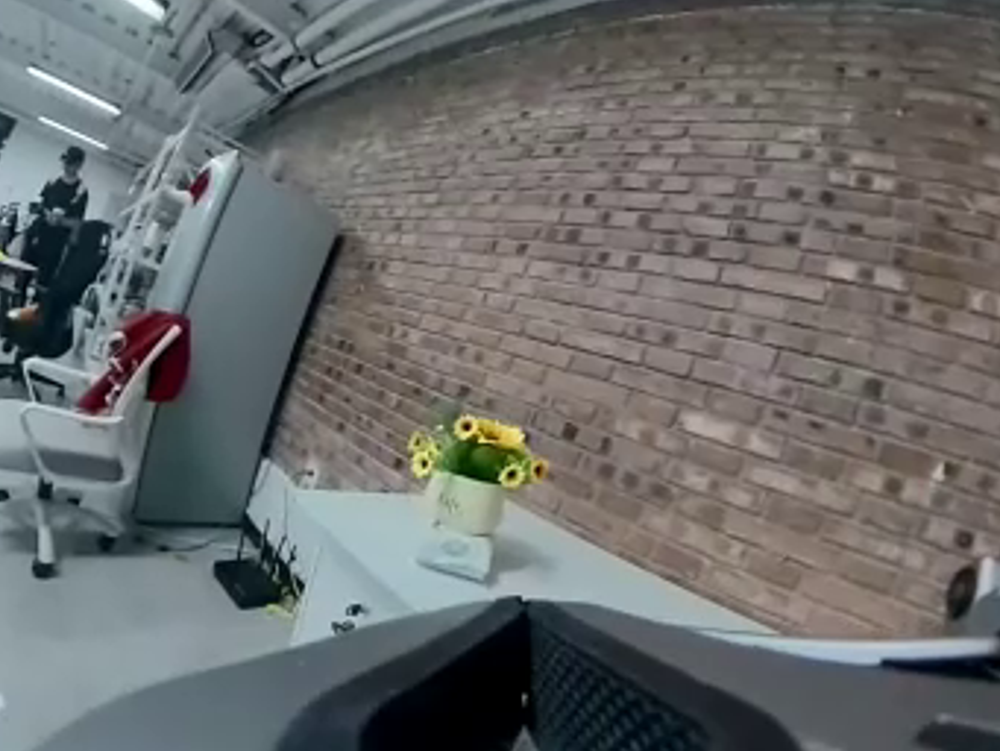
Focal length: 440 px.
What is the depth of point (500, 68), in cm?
160.7
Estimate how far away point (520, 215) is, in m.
1.36
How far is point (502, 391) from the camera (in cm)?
124.9
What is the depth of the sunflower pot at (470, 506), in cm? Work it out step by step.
Real span ≈ 11.6 cm
Opposite edges: (425, 495), (499, 514)
Apparent span = sqrt((499 - 425)^2 + (514 - 495)^2) = 76 px
Depth = focal length * real span / apparent span = 440 * 11.6 / 76 = 67.2 cm
